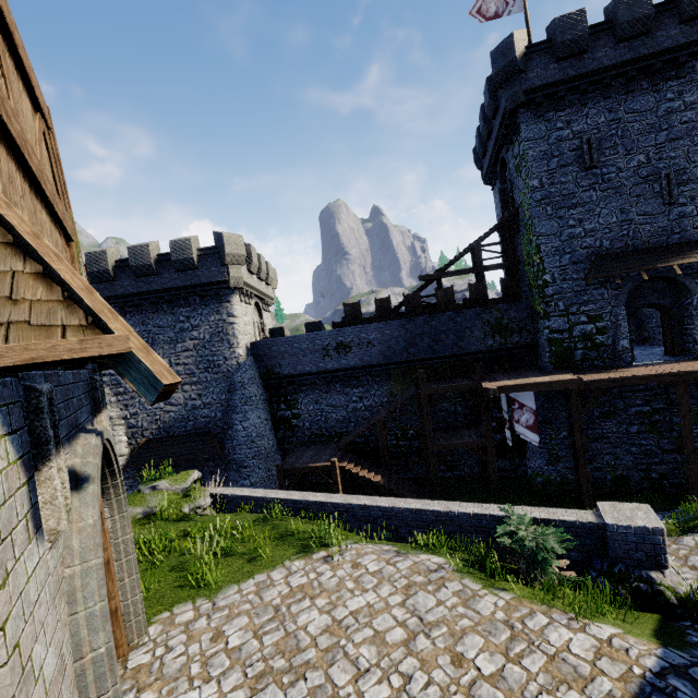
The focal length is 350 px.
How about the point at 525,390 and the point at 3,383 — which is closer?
the point at 3,383

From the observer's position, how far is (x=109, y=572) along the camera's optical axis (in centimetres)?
571

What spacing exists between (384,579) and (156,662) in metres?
3.97

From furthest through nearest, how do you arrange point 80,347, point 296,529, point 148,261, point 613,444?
point 148,261 > point 613,444 > point 296,529 > point 80,347

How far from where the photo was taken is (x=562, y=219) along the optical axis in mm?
17922

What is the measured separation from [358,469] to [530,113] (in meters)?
20.5

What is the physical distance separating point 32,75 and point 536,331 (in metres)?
22.1

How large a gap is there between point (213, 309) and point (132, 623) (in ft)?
59.3

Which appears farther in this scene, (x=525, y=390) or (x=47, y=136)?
(x=525, y=390)

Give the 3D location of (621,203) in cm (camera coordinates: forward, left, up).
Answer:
(1725, -1345, 720)

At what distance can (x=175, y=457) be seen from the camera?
833 inches

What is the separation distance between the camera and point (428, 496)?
717 inches

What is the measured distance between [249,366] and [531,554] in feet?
60.4

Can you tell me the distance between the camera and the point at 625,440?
17.1m

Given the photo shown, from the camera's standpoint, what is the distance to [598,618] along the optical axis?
18.3 feet

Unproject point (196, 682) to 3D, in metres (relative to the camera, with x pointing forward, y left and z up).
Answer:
(5.12, 2.23, -4.89)

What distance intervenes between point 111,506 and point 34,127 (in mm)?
5905

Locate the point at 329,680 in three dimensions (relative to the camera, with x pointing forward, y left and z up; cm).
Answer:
(488, 27, -463)

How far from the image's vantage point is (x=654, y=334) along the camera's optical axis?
22.8 m

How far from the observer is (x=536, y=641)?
16.4ft

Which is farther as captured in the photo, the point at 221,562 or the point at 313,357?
the point at 313,357

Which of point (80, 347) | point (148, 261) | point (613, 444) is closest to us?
point (80, 347)

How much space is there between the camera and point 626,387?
678 inches
